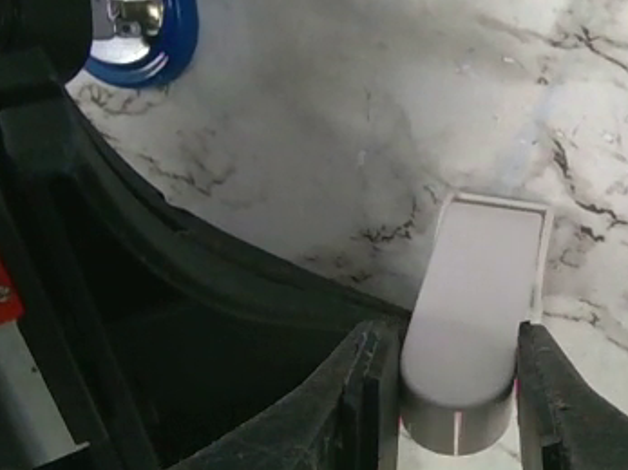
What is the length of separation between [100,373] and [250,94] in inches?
3.91

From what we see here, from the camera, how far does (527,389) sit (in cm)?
10.7

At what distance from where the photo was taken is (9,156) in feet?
0.413

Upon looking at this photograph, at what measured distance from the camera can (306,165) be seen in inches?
8.56

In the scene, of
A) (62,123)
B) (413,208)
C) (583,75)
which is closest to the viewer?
(62,123)

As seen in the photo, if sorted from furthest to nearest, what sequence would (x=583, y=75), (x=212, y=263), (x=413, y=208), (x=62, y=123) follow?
(x=413, y=208) > (x=583, y=75) > (x=212, y=263) > (x=62, y=123)

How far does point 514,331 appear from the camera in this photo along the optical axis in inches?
5.81

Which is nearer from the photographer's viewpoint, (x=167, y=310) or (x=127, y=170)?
(x=167, y=310)

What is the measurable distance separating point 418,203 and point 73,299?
101mm

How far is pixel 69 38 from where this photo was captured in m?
0.180

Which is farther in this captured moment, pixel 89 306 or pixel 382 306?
pixel 382 306

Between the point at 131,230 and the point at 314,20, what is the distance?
0.306 feet

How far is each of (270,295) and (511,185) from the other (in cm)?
7.1

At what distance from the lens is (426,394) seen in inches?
5.46

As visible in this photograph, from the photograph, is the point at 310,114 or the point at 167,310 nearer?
the point at 167,310

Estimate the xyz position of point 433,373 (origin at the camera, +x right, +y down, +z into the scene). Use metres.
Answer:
(0.022, 0.025, 0.142)

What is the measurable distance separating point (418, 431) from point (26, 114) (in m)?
0.084

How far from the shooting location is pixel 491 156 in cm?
19.7

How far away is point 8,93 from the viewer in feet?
0.483

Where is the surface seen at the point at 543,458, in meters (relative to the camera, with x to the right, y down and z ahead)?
(0.024, 0.024, 0.081)

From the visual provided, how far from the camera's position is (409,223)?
211 mm

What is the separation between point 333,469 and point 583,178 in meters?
0.129

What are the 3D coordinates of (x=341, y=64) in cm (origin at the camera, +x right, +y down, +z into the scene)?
(0.8, -4.4, 20.5)
